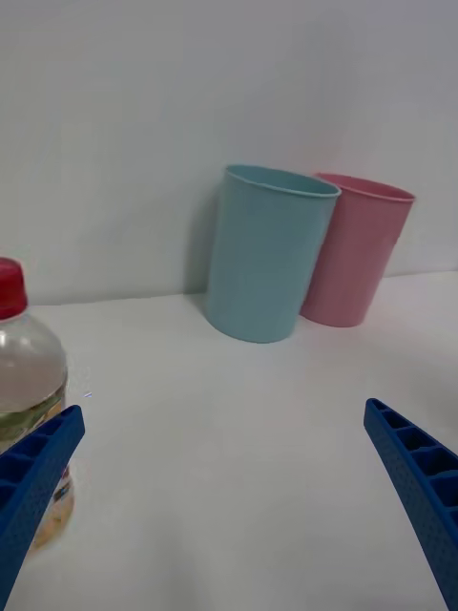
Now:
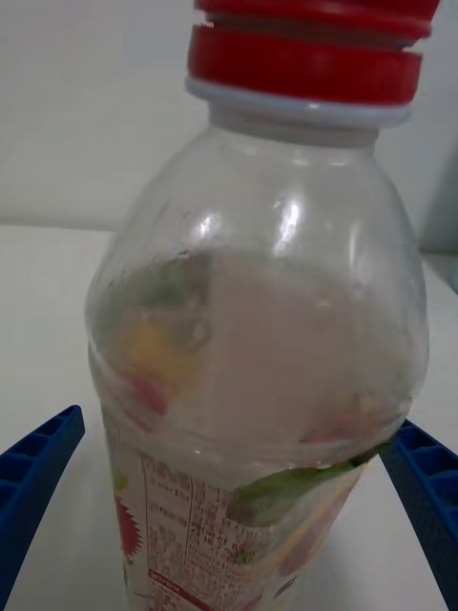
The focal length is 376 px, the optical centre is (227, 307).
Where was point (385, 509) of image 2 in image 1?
[140, 455]
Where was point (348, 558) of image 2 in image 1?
[115, 484]
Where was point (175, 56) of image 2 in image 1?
out of view
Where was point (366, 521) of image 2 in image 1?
[128, 464]
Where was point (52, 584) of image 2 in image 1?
out of view
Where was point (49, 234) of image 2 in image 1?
out of view
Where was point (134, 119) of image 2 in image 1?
out of view
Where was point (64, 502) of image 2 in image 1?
out of view
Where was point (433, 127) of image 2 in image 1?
[173, 214]
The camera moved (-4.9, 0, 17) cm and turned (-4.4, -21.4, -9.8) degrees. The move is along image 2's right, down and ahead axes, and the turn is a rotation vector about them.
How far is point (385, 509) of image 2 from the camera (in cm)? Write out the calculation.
Same point in image 1: (140, 455)
Lens distortion: small
Without the rotation = (140, 455) rotated by (4.4, 21.4, 9.8) degrees = (262, 415)
Disparity in x = 262 - 385 = -123 px
Pixels from centre = 262 - 227 = 35 px
Depth = (focal length * move right - pixels from centre * move ahead) / disparity = (376 * (-4.9) - 35 * 17) / (-123) = (-1842.4 - 595) / (-123) = -2437.4 / (-123) = 19.8 cm
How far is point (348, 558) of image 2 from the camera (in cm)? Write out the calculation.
Same point in image 1: (115, 484)
Lens distortion: small
Without the rotation = (115, 484) rotated by (4.4, 21.4, 9.8) degrees = (236, 434)
Disparity in y = 434 - 558 = -124 px
Pixels from centre = 434 - 307 = 127 px
Depth = (focal length * move down - pixels from centre * move ahead) / disparity = (376 * 0 - 127 * 17) / (-124) = (0 - 2159) / (-124) = -2159 / (-124) = 17.4 cm
